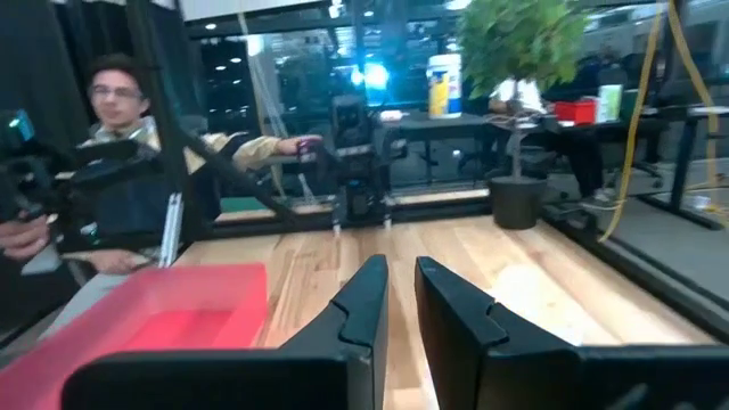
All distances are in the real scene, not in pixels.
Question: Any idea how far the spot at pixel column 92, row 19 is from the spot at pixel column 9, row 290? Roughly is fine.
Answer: 1.5 meters.

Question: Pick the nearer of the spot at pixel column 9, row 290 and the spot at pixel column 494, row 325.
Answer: The spot at pixel column 494, row 325.

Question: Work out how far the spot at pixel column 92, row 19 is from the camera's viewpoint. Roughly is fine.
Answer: 2.1 meters.

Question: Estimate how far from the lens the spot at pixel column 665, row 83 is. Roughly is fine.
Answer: 2.5 meters.

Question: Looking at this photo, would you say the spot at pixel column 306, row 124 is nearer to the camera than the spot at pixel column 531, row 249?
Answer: No.

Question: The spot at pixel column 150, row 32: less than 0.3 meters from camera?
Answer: No.

